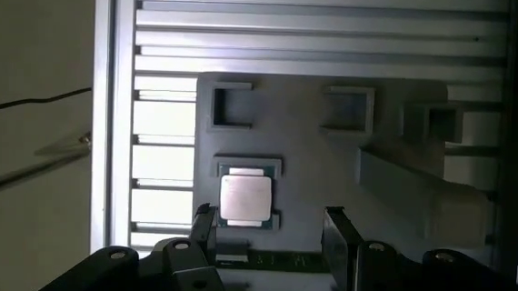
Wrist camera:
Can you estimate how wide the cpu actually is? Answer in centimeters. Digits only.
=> 4.4
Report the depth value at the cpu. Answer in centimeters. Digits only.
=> 29.7
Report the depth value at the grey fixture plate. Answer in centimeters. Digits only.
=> 31.1
